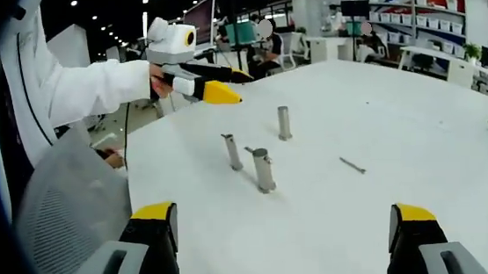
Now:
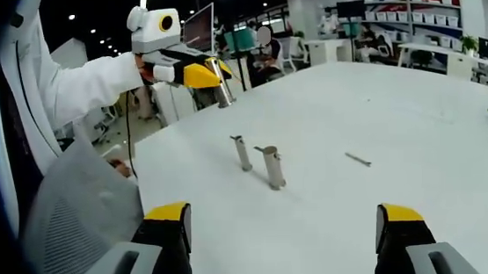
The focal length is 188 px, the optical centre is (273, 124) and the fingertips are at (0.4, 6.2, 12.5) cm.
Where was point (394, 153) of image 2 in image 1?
[390, 160]
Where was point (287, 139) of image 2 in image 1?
[281, 140]
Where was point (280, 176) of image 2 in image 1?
[270, 179]
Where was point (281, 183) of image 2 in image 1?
[271, 186]
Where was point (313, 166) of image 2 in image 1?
[305, 170]
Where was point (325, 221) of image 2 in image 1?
[314, 229]
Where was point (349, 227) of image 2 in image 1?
[339, 236]
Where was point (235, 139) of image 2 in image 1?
[225, 137]
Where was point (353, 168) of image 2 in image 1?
[346, 174]
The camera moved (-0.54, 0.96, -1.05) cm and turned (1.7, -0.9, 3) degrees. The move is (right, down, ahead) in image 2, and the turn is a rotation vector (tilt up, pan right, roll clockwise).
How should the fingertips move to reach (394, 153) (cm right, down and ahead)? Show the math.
Same point in image 1: (390, 160)
Lens distortion: too large to triangulate
Depth by eye ~ 27.7 cm
Right of the camera ~ 21.1 cm
Down from the camera ~ 4.9 cm
Offset = (right, down, depth) - fingertips = (21.1, 4.9, 27.7) - (0.4, 6.2, 12.5) = (20.7, -1.3, 15.2) cm
Would the fingertips close on that exact spot? no
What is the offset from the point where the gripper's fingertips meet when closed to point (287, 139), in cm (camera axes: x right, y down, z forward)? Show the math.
Same point in image 1: (281, 140)
Lens distortion: small
Corrected for the turn = (281, 140) rotated by (-1.7, 0.9, -3) degrees = (285, 145)
Parallax in y = 145 - 139 = 6 px, too small to triangulate
Depth by eye ~ 38.7 cm
Right of the camera ~ 2.8 cm
Down from the camera ~ 2.9 cm
Offset = (right, down, depth) - fingertips = (2.8, 2.9, 38.7) - (0.4, 6.2, 12.5) = (2.4, -3.3, 26.2) cm
Would the fingertips close on that exact spot? no
